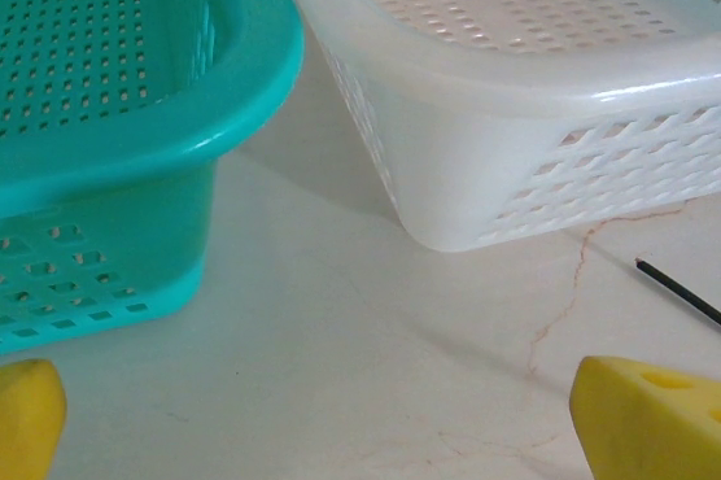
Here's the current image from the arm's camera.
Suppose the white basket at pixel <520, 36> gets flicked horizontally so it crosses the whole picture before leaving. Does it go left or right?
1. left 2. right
1.
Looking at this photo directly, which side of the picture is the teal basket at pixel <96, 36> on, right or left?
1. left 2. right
1.
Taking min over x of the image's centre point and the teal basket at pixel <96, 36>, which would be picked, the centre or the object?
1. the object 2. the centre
1.
